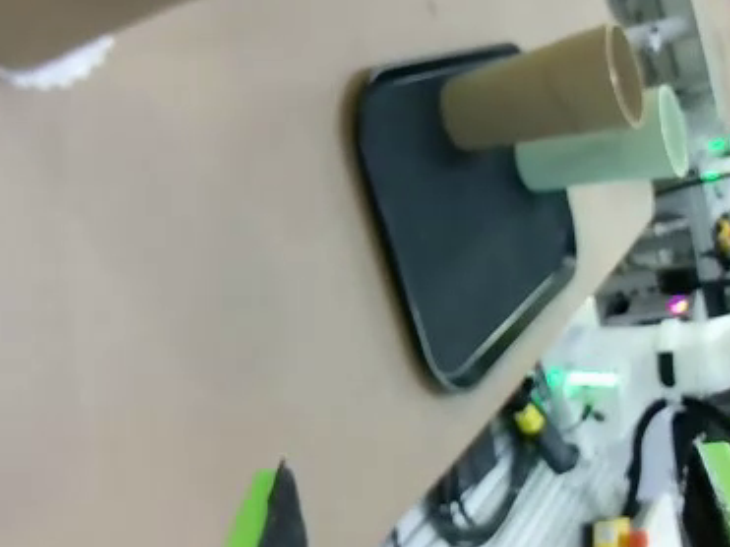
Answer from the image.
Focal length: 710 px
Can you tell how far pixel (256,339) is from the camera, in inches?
16.3 in.
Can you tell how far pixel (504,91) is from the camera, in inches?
21.7 in.
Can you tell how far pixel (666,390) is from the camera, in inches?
38.8 in.
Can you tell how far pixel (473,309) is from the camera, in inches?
23.7 in.
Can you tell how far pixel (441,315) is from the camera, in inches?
22.2 in.
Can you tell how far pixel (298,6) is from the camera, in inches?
18.4 in.
